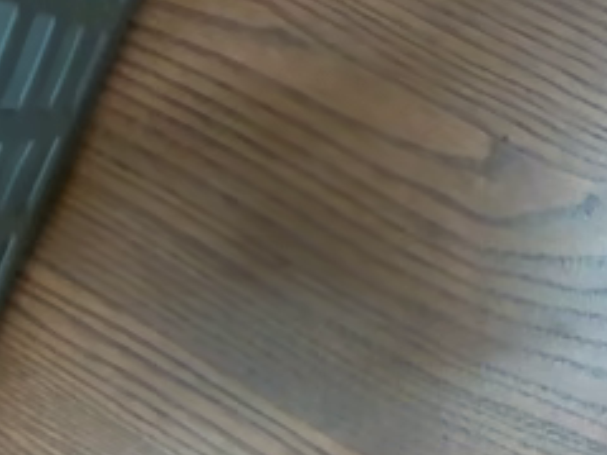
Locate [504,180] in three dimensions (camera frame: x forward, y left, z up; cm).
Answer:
(28.7, -6.8, 1.5)

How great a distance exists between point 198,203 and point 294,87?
0.06 metres

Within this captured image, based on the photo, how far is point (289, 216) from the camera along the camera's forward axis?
0.987 feet

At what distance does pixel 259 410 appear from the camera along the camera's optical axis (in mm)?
308

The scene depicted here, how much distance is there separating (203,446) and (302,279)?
0.08 metres

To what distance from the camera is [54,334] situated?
0.32m

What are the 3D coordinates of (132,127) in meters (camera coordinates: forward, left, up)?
(0.309, 0.065, 0.037)

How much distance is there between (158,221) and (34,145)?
2.43 inches

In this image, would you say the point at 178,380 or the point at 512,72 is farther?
the point at 178,380

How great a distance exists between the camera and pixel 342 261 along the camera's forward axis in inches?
11.76

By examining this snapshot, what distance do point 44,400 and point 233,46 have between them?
0.523 feet

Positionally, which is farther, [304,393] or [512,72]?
[304,393]

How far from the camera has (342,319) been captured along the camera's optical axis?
300 mm

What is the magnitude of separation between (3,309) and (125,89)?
10.2 centimetres

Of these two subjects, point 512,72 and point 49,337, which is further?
point 49,337

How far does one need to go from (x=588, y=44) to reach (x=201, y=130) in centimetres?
13.4

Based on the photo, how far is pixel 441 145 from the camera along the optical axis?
0.952ft

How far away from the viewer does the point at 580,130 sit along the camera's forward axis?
282 mm

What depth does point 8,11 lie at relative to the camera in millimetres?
207

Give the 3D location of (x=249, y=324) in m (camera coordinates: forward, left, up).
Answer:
(0.307, 0.021, -0.037)

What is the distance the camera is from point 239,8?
0.30 metres
